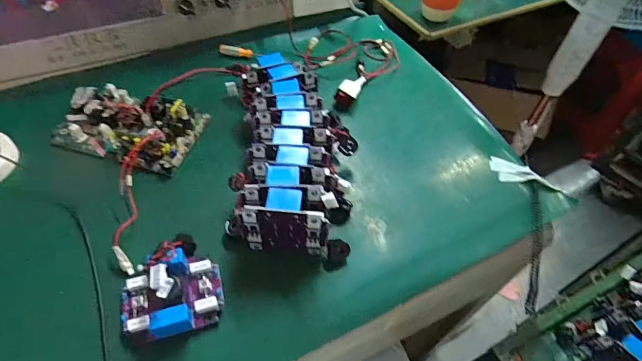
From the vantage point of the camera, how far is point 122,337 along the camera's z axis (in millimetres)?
388

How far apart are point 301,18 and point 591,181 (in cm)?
145.9

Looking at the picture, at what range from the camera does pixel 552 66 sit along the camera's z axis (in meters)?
1.00

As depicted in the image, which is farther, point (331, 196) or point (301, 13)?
point (301, 13)

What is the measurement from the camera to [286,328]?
1.354 ft

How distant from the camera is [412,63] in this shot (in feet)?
2.26

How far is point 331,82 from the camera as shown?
0.65m

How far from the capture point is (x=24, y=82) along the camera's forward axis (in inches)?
23.78

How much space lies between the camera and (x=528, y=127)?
1153mm

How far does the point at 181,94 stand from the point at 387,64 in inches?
14.58

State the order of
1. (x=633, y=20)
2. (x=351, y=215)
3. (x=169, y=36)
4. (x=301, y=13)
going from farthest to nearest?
(x=633, y=20) → (x=301, y=13) → (x=169, y=36) → (x=351, y=215)

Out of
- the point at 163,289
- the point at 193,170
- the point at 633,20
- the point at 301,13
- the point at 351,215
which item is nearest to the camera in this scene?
the point at 163,289

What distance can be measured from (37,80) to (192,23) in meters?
0.26

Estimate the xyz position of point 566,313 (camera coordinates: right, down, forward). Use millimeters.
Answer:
(411, 223, 637)

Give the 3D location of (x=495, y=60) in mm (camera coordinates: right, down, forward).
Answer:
(714, -492, 1559)

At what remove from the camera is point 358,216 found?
49.5 centimetres

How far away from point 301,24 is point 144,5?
0.907 ft

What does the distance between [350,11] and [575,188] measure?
1.35 meters

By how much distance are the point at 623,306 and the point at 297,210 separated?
547 mm

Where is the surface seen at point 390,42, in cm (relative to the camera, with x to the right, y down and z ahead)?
(13.3, -26.3, 72.8)

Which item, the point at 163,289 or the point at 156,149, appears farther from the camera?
the point at 156,149

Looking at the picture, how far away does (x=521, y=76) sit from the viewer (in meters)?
1.47
